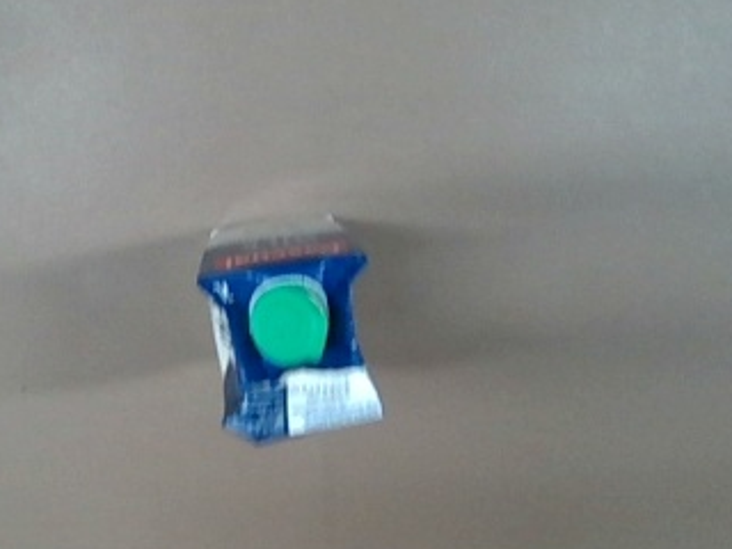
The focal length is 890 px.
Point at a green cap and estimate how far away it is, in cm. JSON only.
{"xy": [289, 309], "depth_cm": 34.9}
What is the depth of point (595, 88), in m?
0.532
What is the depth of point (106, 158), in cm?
53.7
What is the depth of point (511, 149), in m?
0.540
